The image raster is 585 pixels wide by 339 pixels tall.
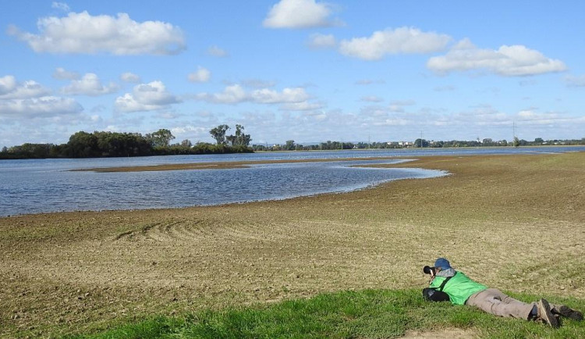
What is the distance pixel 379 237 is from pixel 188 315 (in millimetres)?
7837

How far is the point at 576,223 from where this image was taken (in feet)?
49.3

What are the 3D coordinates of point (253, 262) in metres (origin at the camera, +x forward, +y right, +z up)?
(10.85, -0.79, -1.91)

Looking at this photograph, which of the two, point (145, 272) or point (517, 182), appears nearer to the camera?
point (145, 272)

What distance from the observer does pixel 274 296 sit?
8195 mm

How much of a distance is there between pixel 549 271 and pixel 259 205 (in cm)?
1530

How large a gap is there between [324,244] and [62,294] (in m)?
6.12

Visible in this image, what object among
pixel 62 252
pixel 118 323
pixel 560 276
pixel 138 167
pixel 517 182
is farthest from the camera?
pixel 138 167

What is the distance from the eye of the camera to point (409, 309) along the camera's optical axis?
663 cm

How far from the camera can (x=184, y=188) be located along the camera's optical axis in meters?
35.6

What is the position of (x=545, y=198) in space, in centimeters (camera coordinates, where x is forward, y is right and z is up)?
(2172, 1039, -117)

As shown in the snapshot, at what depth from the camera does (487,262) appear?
1025 centimetres

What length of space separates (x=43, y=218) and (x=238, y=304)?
15294 mm

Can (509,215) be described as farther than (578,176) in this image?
No

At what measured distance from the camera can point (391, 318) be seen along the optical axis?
246 inches

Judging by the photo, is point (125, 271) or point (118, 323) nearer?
point (118, 323)

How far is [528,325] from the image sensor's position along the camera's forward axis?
5781mm

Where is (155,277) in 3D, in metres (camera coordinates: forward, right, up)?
(9.80, -2.54, -2.00)

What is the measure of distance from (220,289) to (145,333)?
280cm

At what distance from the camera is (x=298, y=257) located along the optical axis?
37.0 feet

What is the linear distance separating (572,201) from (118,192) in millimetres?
25542

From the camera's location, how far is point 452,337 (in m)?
5.65

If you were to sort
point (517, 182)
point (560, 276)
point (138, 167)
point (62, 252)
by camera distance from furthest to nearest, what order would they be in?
point (138, 167) > point (517, 182) > point (62, 252) > point (560, 276)
